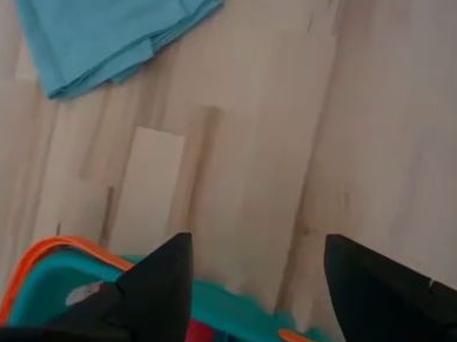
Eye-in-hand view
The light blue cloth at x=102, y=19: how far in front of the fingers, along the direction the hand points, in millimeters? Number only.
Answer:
222
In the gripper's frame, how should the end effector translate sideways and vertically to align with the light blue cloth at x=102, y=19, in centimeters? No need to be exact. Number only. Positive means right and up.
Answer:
(-11, 8)
